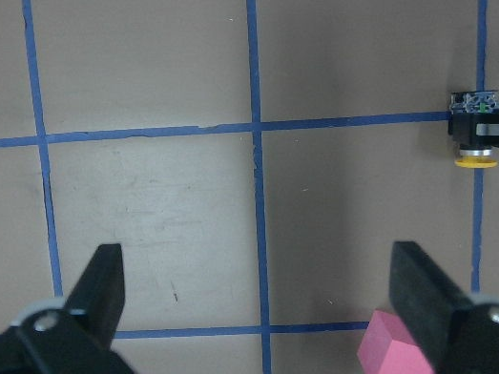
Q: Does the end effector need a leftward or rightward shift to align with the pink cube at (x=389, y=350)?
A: right
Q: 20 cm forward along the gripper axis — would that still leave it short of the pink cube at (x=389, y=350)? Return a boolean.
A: true
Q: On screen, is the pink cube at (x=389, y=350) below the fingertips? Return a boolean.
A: true
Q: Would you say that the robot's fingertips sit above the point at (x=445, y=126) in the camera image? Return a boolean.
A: false
